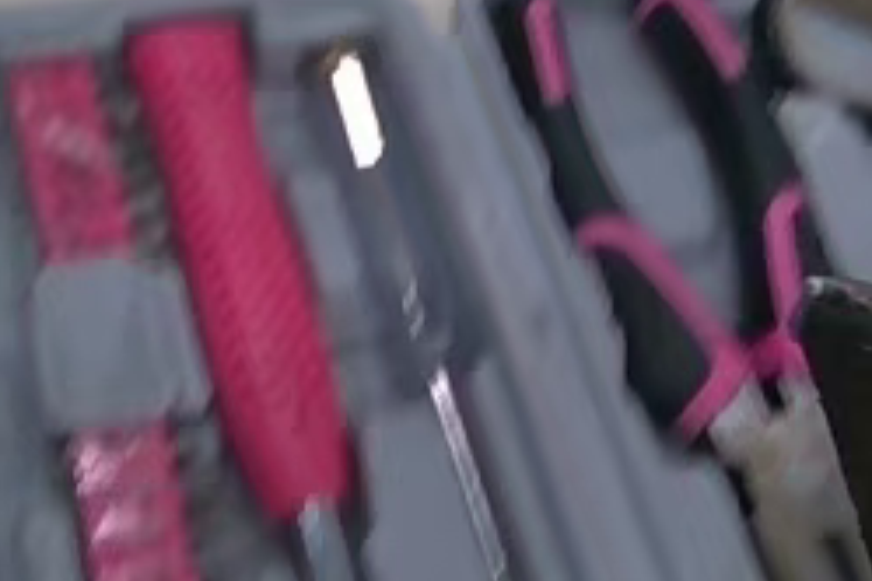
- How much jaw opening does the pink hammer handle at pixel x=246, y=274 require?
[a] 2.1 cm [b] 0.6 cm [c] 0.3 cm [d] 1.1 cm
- a
